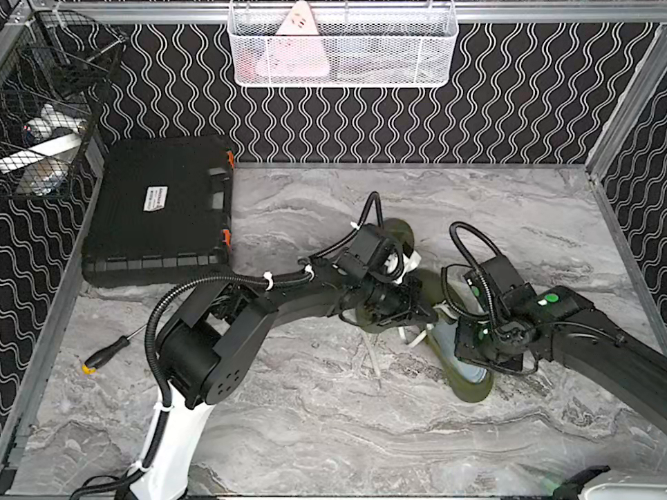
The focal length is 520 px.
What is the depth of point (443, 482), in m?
0.802
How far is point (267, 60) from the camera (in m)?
0.898
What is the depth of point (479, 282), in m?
0.695
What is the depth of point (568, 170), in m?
1.230
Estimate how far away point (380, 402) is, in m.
0.882
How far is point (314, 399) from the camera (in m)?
0.884
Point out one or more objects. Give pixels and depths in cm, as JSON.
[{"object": "black tool case", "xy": [164, 210], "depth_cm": 105.9}, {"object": "white wire basket", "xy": [263, 56], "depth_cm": 89.7}, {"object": "screwdriver black yellow handle", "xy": [90, 367], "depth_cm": 90.3}, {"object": "pink triangle card", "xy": [292, 52], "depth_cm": 88.4}]
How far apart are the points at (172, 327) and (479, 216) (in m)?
0.785
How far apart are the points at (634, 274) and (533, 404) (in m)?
0.422
